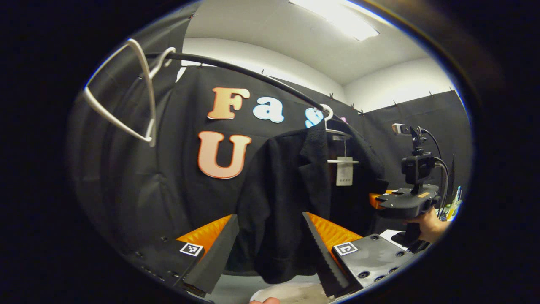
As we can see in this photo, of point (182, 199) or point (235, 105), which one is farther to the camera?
point (235, 105)

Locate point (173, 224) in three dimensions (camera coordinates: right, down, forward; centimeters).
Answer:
(-62.7, 52.3, 59.5)

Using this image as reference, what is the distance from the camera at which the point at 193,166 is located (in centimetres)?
76.4

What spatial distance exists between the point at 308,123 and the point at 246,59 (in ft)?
3.714

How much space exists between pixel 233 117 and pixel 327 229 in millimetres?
896

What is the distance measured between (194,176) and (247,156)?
15.00 inches

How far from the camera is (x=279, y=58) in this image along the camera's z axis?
1.389 m

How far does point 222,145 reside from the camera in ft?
2.713

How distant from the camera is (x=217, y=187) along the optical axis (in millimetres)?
793

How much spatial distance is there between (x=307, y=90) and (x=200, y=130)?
1.005m

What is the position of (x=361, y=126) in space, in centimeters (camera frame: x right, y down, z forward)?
(102.8, -34.2, 122.4)

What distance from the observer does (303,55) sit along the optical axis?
4.719 ft

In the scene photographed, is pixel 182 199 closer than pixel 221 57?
Yes

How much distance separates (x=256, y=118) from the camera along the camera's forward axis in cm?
91.5

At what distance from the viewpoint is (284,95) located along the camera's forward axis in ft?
3.322

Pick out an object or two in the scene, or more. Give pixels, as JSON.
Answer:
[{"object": "black rail", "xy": [253, 74]}, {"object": "empty hanger", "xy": [135, 97]}]

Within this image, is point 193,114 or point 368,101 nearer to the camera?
point 193,114

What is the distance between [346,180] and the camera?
0.321m
